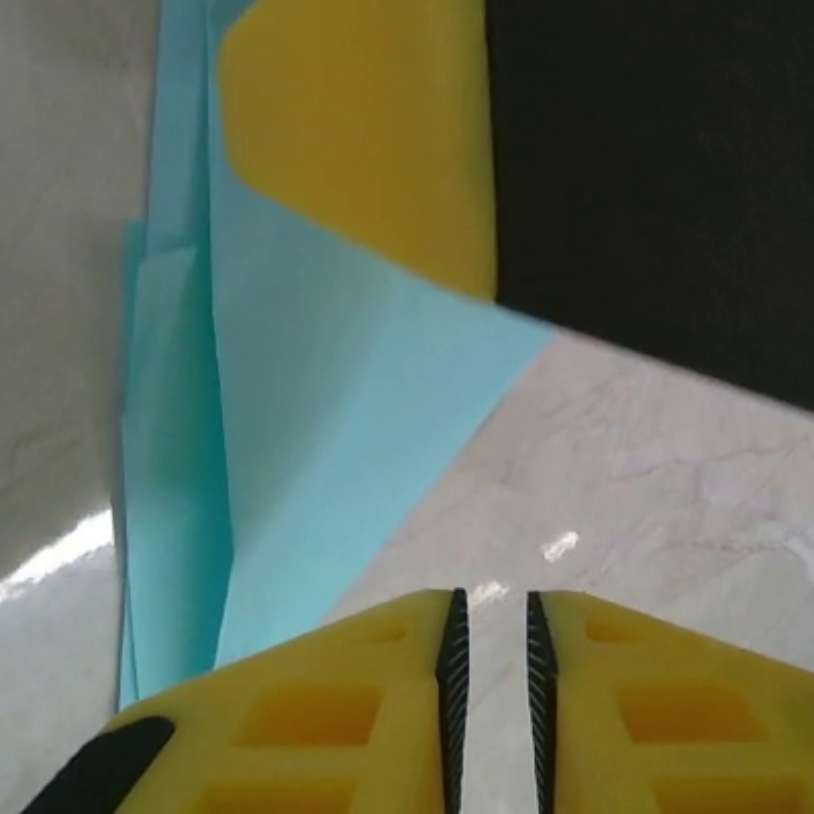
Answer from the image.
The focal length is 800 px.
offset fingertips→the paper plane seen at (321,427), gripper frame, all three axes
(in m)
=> 0.027 to the left; 0.004 up; 0.036 forward
